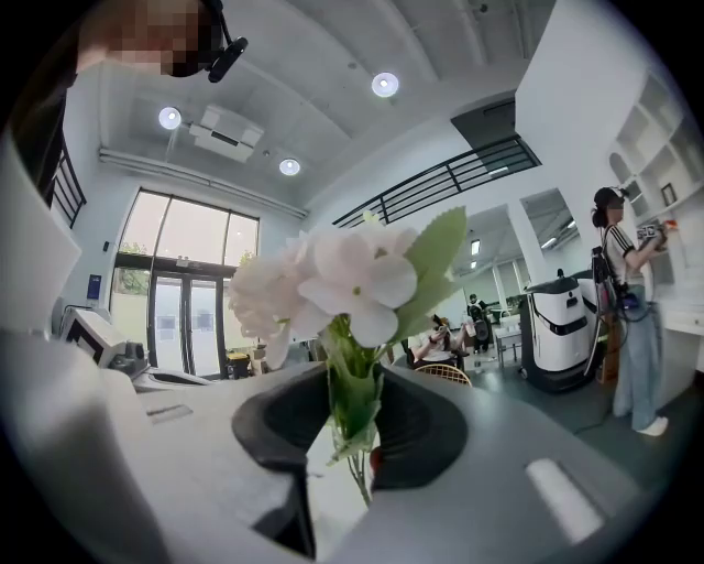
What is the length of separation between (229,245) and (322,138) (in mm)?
3880

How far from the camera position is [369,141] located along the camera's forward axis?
3.61 metres

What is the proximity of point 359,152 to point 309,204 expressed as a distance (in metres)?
2.22

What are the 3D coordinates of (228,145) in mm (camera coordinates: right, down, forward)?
(-2997, -3261, 2744)

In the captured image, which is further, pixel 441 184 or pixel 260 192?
pixel 260 192

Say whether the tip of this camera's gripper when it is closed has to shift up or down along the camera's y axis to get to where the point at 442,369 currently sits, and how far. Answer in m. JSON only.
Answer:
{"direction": "down", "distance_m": 0.518}

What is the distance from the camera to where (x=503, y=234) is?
3.33m

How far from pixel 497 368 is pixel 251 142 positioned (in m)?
7.04

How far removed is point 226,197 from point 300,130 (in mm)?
2712

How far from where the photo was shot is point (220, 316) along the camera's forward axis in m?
3.35

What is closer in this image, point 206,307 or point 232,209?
point 206,307

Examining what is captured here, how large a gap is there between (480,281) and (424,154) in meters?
4.62

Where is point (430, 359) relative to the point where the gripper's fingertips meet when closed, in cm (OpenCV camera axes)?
(72.3, 66.6, 126.6)

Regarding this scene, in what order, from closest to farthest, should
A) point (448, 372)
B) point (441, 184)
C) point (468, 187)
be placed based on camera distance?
1. point (448, 372)
2. point (468, 187)
3. point (441, 184)

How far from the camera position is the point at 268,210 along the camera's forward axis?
4629mm

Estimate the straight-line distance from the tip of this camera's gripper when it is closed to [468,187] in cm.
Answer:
349.7

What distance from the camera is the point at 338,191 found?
14.484ft

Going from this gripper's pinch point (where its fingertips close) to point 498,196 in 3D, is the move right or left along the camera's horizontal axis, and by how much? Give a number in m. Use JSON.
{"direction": "right", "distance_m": 2.280}

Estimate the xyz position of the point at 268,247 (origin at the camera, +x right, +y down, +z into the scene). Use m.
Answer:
(-2.412, -0.988, 4.419)

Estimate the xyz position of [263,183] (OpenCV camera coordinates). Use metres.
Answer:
(-2.713, -2.978, 4.248)

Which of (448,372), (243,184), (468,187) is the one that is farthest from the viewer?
(243,184)

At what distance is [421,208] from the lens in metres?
2.77

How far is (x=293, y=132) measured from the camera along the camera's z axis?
3.35m

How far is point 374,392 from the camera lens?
0.09 metres

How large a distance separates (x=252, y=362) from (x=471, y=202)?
18.038 feet

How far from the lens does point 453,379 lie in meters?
0.85

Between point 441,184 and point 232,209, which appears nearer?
point 441,184
